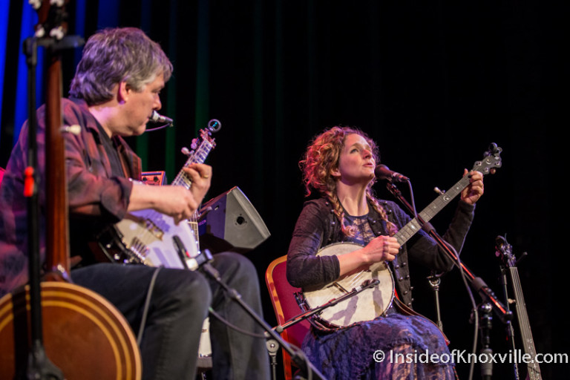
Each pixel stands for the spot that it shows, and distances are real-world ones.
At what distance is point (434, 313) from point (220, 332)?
2879mm

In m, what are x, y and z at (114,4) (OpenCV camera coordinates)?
(-1.31, -1.42, 4.01)

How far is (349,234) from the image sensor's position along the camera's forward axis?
129 inches

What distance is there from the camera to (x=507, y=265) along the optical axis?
11.3 ft

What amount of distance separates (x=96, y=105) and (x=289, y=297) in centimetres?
190

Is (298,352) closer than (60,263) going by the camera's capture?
No

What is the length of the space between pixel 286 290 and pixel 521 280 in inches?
77.6

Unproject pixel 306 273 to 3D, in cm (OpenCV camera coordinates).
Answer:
(13, 48, 299)

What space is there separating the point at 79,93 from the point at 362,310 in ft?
6.14

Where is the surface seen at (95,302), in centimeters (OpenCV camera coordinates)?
(-50, 30, 138)

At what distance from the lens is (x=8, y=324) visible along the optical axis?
4.54 ft

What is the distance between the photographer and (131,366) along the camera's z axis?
138cm

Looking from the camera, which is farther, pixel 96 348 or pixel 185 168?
pixel 185 168

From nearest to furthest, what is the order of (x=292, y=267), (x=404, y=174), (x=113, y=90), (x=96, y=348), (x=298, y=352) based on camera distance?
(x=96, y=348) → (x=298, y=352) → (x=113, y=90) → (x=292, y=267) → (x=404, y=174)

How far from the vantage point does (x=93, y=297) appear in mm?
1384

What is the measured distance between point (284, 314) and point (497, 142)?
232 centimetres

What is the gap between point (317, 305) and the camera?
3.01 m

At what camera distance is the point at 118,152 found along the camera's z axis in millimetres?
2193

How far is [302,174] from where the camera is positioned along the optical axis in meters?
4.43

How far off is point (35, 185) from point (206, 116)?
2.88 m

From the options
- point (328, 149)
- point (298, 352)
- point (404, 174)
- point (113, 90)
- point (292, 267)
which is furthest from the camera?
point (404, 174)

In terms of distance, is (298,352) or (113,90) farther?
(113,90)

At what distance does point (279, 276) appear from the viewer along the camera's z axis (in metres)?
3.52
